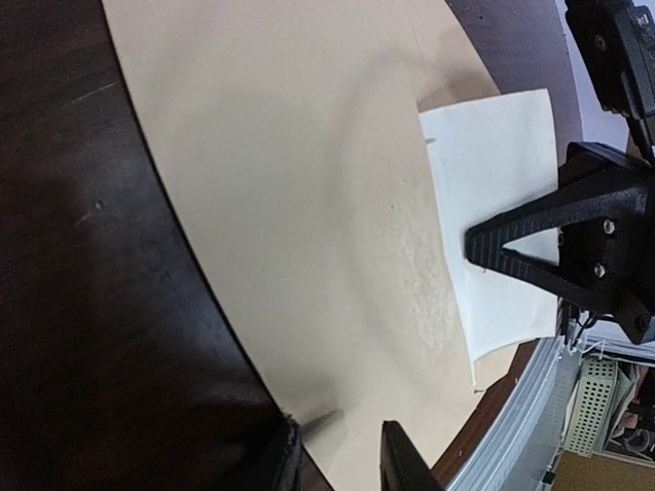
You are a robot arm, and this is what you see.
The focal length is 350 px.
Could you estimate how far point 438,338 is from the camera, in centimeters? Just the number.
13.4
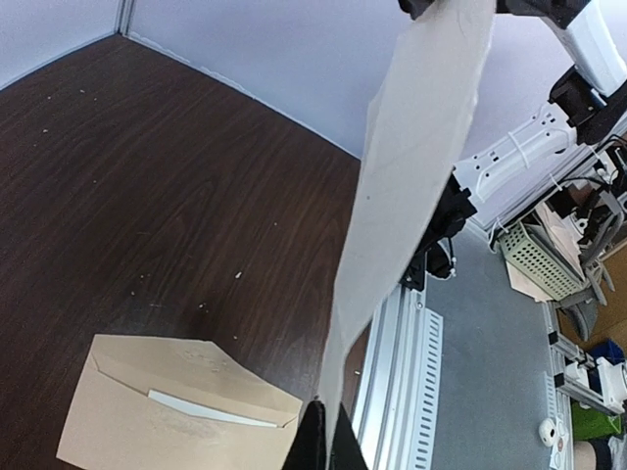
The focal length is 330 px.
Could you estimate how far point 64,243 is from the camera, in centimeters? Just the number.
28.7
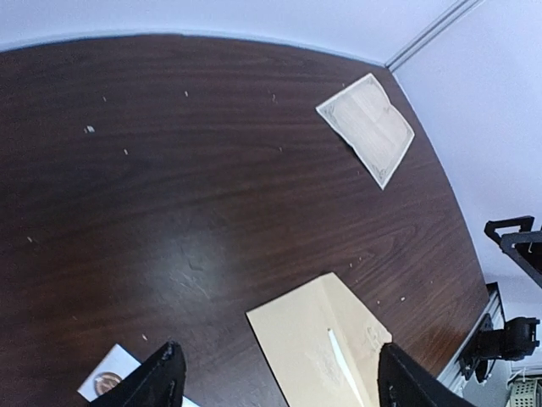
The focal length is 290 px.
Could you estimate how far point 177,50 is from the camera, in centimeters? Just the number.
37.2
